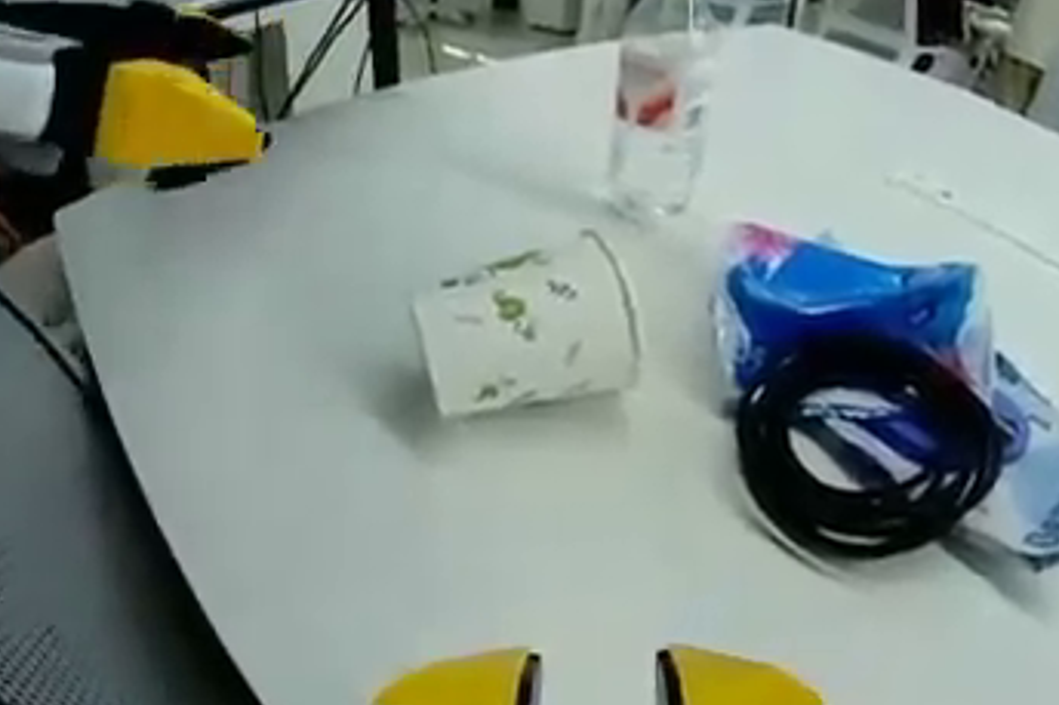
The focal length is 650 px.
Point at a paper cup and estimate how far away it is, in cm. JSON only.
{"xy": [540, 324], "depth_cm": 24.4}
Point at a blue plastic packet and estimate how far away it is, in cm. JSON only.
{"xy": [792, 287], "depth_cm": 29.5}
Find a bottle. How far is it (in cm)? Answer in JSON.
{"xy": [669, 26], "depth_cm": 33.3}
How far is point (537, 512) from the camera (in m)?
0.237
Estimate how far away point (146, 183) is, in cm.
44.9
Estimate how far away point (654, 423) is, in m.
0.276
